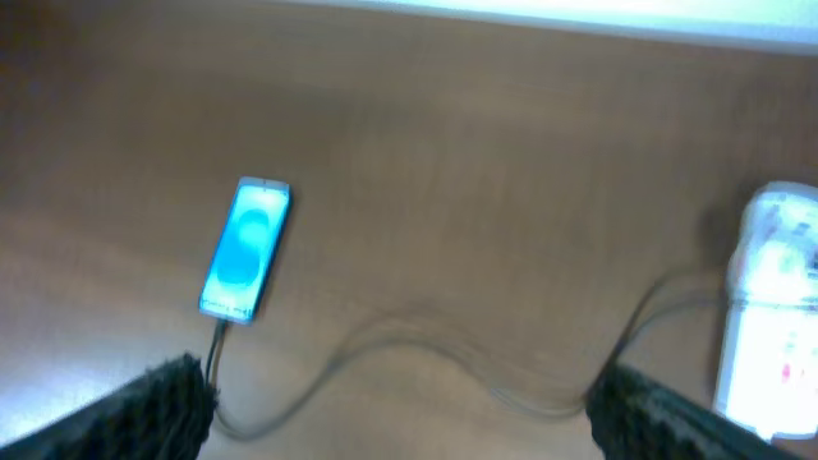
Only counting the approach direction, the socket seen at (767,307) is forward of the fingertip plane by twenty-two centimetres.
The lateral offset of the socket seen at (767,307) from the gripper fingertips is thirty-one centimetres to the right.
